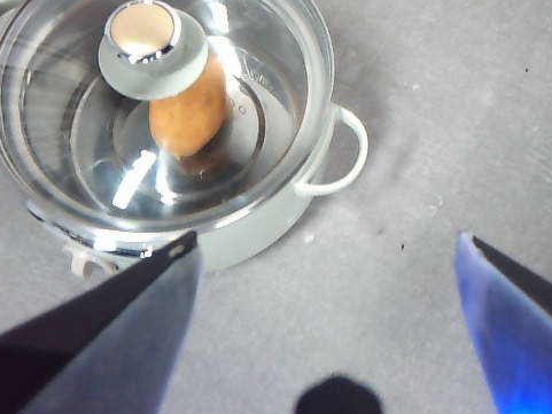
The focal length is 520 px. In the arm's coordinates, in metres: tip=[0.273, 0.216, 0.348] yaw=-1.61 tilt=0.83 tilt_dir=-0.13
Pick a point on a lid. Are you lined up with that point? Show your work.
Lid: at (158, 91)
Going straight down, the gripper lands at: (287, 348)
Offset right in the image ≈ -0.093 m
Offset up in the image ≈ 0.137 m
Image right, in the arm's axes = (cos(yaw), sin(yaw)) = (cos(-1.61), sin(-1.61)) = (-0.039, -0.999)
Image up, in the arm's axes = (-sin(yaw), cos(yaw)) = (0.999, -0.039)
Move = offset right × image right + offset up × image up = -0.093 × (-0.039, -0.999) + 0.137 × (0.999, -0.039) = (0.140, 0.088) m
Goal = tip + move = (0.273, 0.216) + (0.140, 0.088) = (0.413, 0.304) m
Distance to move = √(0.140² + 0.088²) = 0.165 m
Lined up (within 0.02 m)? 0.165 ≥ 0.02, so no
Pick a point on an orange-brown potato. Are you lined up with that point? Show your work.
Orange-brown potato: at (185, 119)
Going straight down, the gripper lands at: (287, 348)
Offset right in the image ≈ -0.088 m
Offset up in the image ≈ 0.152 m
Image right, in the arm's axes = (cos(yaw), sin(yaw)) = (cos(-1.61), sin(-1.61)) = (-0.039, -0.999)
Image up, in the arm's axes = (-sin(yaw), cos(yaw)) = (0.999, -0.039)
Move = offset right × image right + offset up × image up = -0.088 × (-0.039, -0.999) + 0.152 × (0.999, -0.039) = (0.155, 0.082) m
Goal = tip + move = (0.273, 0.216) + (0.155, 0.082) = (0.428, 0.298) m
Distance to move = √(0.155² + 0.082²) = 0.175 m
Lined up (within 0.02 m)? 0.175 ≥ 0.02, so no
